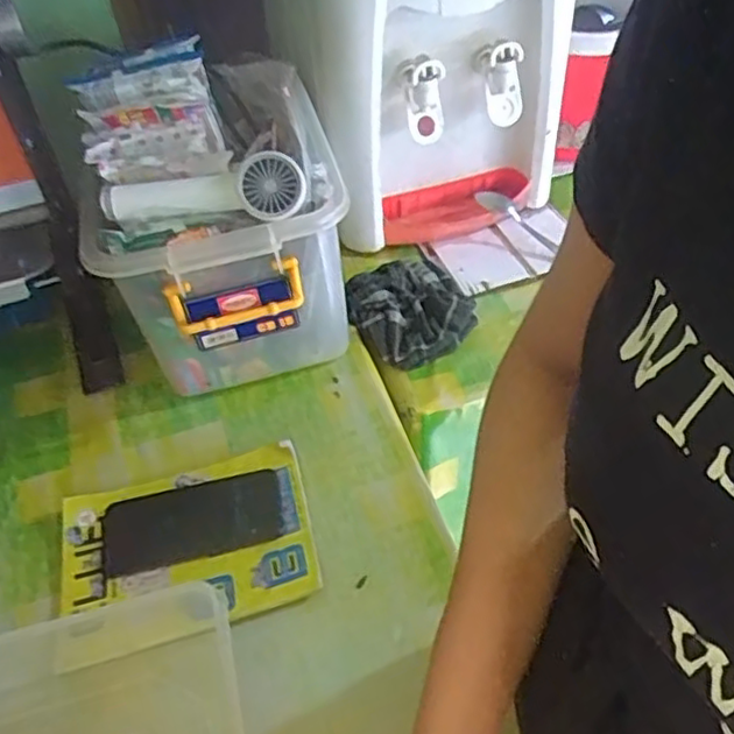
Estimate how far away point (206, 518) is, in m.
0.669
